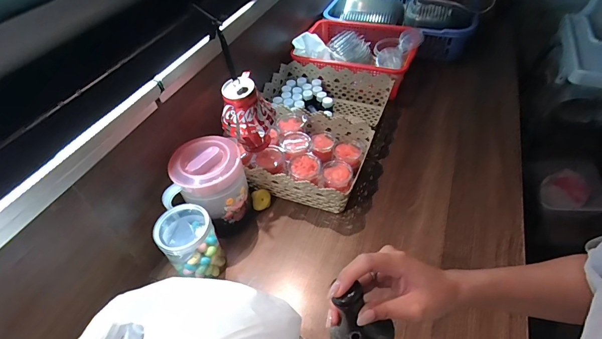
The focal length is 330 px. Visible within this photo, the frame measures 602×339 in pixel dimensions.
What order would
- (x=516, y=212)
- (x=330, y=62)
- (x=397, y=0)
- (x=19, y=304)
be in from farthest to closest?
(x=397, y=0)
(x=330, y=62)
(x=516, y=212)
(x=19, y=304)

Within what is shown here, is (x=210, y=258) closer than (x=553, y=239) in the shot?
Yes

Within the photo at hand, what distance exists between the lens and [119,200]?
525mm

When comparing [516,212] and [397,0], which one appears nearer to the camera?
[516,212]

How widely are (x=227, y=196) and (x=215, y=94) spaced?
17.3 centimetres

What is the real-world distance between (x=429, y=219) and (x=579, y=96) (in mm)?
935

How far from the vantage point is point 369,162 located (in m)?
0.735

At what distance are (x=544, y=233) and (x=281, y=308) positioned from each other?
48.05 inches

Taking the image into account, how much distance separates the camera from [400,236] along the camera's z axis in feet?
1.981

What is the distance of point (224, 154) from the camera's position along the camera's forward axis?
577 mm

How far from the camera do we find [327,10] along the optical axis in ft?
3.508

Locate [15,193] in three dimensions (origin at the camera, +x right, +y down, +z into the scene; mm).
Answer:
(-346, 29, 404)

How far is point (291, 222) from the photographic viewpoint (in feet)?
2.132

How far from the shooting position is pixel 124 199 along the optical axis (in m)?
0.534

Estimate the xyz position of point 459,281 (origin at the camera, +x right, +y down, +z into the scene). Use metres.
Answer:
(0.164, 0.116, 0.343)

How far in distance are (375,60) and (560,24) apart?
0.877 metres

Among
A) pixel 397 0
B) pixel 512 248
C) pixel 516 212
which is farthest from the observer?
pixel 397 0

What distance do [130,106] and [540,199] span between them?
139.5cm

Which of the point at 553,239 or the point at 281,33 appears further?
the point at 553,239

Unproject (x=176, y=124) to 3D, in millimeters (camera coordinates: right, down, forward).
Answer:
(-214, -77, 574)

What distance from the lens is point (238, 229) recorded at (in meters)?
0.638

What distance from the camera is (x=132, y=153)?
0.532 meters

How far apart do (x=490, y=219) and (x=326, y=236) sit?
1.048 ft
